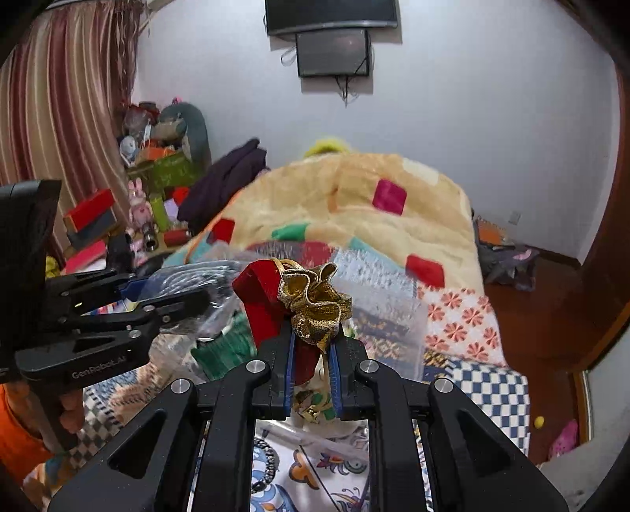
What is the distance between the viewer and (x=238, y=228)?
640 millimetres

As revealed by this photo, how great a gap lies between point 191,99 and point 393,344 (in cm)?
196.4

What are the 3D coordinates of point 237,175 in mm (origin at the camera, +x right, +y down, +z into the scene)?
(-250, -304, 801)

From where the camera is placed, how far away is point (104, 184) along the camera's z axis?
1267 millimetres

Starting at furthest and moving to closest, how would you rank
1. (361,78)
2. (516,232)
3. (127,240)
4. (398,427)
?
(516,232), (361,78), (127,240), (398,427)

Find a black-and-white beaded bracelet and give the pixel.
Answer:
[267,464]

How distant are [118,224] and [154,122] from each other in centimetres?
103.1

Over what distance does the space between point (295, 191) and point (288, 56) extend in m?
1.08

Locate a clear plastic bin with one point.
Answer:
[389,310]

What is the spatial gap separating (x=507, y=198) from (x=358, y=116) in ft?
3.51

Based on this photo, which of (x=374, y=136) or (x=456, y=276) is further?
(x=374, y=136)

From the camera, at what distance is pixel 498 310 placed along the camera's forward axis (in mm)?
923

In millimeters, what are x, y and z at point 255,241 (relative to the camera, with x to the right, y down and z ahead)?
(-133, -51, 612)

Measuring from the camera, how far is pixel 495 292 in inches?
39.99

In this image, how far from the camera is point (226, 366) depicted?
190mm

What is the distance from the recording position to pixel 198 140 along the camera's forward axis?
56.78 inches

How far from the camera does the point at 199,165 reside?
5.172ft

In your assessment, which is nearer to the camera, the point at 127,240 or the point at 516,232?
the point at 127,240

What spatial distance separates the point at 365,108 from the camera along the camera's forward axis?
1.15 m
